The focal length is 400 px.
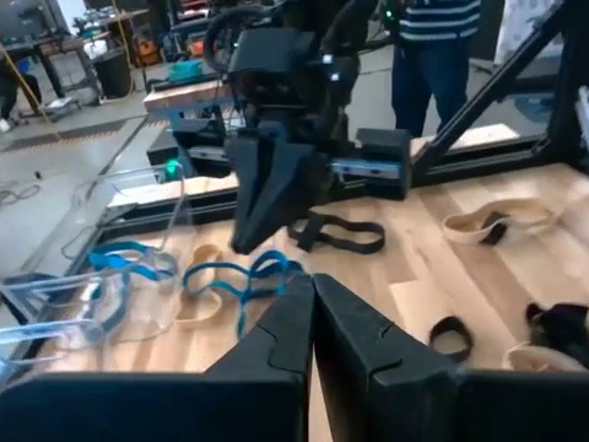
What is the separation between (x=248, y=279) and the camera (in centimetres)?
46.3

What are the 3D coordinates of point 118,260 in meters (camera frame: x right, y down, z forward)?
(-0.243, 0.055, 0.537)

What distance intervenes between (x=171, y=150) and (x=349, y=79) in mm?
1844

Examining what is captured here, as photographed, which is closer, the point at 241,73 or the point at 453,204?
the point at 241,73

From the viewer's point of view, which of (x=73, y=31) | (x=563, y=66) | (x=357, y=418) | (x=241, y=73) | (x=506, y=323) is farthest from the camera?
(x=73, y=31)

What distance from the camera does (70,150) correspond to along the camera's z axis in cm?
401.5

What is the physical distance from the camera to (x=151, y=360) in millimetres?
409

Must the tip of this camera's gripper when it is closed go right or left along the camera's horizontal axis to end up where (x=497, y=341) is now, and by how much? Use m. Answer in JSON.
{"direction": "right", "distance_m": 0.179}

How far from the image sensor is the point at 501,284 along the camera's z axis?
0.42 metres

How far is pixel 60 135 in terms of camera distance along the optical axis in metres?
4.51

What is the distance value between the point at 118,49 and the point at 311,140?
5.97 meters

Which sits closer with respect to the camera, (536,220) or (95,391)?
(95,391)

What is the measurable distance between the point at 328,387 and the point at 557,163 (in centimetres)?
66.5

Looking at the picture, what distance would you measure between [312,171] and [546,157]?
50.3 cm

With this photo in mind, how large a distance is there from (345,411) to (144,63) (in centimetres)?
619.8

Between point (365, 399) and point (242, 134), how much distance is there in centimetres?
24.7

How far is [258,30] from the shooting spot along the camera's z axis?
9.98 inches

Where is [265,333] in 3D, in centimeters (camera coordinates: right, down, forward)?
(-0.5, 2.0, 7.0)

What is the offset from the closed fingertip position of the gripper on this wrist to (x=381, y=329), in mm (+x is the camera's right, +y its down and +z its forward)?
(10, 0, -37)

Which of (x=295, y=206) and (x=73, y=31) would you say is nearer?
(x=295, y=206)

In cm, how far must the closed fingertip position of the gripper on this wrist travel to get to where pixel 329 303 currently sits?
2.5

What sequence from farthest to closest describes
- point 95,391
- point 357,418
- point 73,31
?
1. point 73,31
2. point 357,418
3. point 95,391

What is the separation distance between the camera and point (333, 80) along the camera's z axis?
293mm

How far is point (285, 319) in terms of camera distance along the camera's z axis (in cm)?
7.6

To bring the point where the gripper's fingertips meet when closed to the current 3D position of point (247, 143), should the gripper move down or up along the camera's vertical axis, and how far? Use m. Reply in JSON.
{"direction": "up", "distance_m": 0.074}

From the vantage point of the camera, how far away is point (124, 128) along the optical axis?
170.33 inches

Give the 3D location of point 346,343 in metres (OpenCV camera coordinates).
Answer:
(0.009, 0.022, 0.071)
